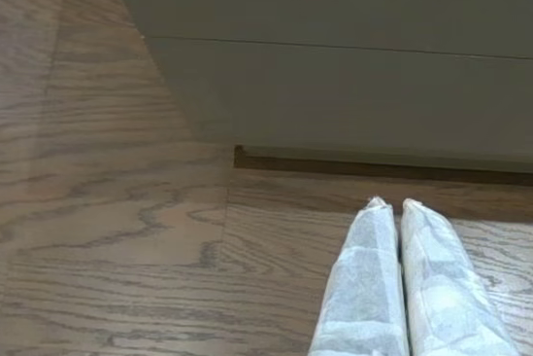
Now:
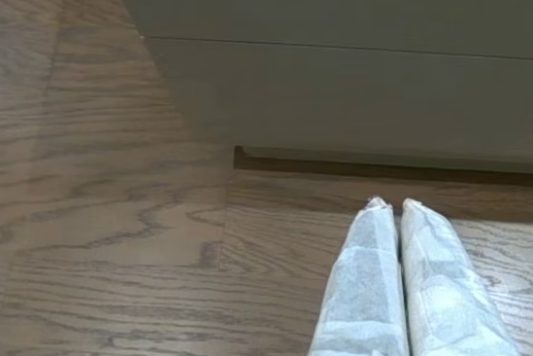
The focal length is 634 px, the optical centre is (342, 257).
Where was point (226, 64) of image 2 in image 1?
[227, 64]
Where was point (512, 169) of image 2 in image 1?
[512, 169]
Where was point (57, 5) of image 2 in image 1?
[57, 3]
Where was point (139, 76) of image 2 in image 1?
[139, 75]
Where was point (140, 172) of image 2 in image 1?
[140, 171]
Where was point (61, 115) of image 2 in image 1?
[61, 114]
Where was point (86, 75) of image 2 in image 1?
[86, 74]
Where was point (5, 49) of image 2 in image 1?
[5, 47]
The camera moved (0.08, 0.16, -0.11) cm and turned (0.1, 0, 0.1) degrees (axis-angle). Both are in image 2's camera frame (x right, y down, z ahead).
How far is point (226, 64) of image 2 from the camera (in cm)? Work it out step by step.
In image 1: (227, 64)
Lens distortion: small
Corrected for the turn = (227, 64) rotated by (-0.1, 0, -0.1) degrees = (227, 65)
Disparity in x = 227 - 226 = 1 px, too small to triangulate
Estimated depth ≈ 66.3 cm
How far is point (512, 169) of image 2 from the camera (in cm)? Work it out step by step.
In image 1: (512, 169)
Lens distortion: small
Corrected for the turn = (512, 169) rotated by (-0.1, 0, -0.1) degrees = (512, 170)
Disparity in y = 170 - 169 = 1 px, too small to triangulate
Estimated depth ≈ 91.0 cm
